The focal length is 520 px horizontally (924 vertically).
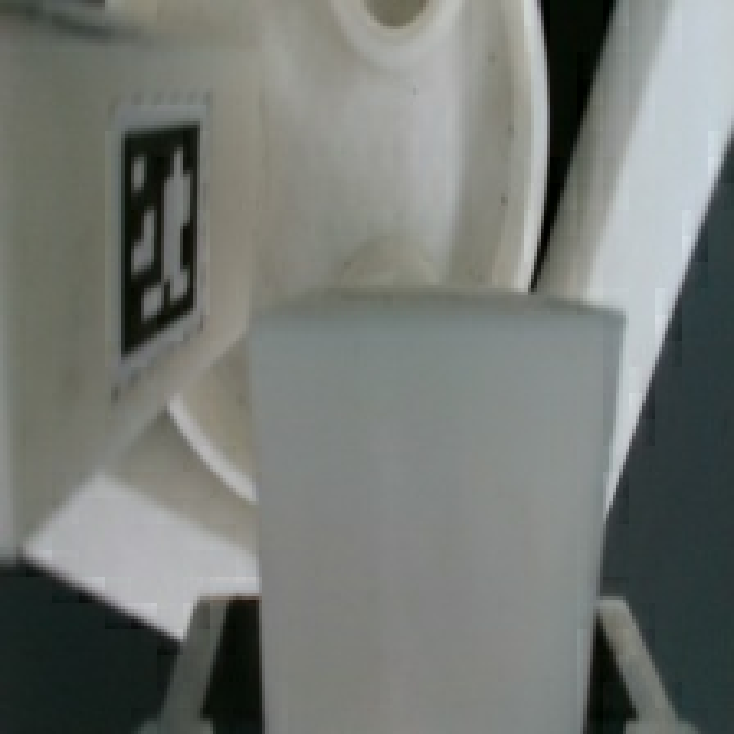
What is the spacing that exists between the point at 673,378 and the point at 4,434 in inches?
6.46

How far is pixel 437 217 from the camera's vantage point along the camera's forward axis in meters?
0.142

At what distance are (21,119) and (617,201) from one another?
0.368 feet

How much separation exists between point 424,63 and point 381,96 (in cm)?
1.2

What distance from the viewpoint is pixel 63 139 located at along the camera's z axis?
7.3 centimetres

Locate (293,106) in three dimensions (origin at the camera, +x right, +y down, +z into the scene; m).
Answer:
(-0.021, -0.038, 0.138)

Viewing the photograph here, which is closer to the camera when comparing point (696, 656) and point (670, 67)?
point (670, 67)

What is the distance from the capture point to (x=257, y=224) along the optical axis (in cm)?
14.2

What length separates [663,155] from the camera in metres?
0.115

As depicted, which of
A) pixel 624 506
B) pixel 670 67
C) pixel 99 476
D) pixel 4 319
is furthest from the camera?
pixel 624 506

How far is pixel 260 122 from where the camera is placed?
0.138 metres

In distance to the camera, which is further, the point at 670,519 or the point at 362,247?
the point at 670,519

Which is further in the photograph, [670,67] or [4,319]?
[670,67]

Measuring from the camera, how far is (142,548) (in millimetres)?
135

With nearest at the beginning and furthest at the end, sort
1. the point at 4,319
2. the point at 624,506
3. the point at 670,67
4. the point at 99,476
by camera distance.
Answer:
1. the point at 4,319
2. the point at 670,67
3. the point at 99,476
4. the point at 624,506

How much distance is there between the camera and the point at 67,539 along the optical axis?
0.135 meters

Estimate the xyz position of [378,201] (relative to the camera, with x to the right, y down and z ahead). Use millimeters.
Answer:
(2, -25, 142)

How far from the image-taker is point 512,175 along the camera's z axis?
13.3 cm

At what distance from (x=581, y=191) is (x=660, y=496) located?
2.79 inches

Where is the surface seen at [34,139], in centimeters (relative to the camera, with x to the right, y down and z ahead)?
(-4.5, -1.6, 6.8)

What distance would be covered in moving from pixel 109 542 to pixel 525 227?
11.6cm

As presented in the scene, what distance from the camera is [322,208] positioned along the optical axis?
5.62 inches

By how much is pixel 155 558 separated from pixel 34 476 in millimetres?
68
